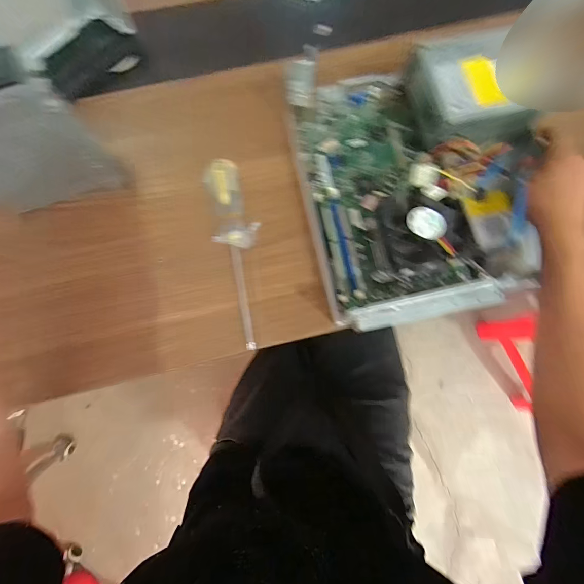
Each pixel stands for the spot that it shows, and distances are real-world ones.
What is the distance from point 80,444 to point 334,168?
1.144m

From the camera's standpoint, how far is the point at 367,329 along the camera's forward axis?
38.0 cm

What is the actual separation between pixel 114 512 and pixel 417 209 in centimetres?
123.3

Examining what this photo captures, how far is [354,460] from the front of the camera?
0.429 metres

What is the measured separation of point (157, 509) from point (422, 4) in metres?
1.445

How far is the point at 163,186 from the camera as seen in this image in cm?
45.1

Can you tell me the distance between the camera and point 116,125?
0.426 meters

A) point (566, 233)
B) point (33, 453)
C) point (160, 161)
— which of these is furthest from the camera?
point (33, 453)

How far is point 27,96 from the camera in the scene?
30.1 cm

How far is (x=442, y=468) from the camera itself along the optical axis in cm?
103.0

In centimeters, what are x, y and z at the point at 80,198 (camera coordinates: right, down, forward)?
(-28.9, -12.8, 42.7)

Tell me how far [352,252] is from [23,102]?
0.385 meters

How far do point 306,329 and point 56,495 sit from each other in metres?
1.111

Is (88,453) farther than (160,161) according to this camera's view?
Yes

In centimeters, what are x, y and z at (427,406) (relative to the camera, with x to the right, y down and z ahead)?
(46.5, 39.4, 107.6)

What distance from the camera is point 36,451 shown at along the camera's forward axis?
0.960 m

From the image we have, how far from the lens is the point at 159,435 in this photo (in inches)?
40.61

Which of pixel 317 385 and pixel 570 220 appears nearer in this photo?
pixel 570 220

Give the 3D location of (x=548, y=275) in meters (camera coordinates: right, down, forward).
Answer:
(0.300, -0.020, 0.365)

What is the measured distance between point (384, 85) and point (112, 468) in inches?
49.06

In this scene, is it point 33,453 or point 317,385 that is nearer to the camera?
point 317,385

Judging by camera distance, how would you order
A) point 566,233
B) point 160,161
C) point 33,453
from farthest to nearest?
point 33,453
point 160,161
point 566,233

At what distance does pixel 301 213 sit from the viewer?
436mm
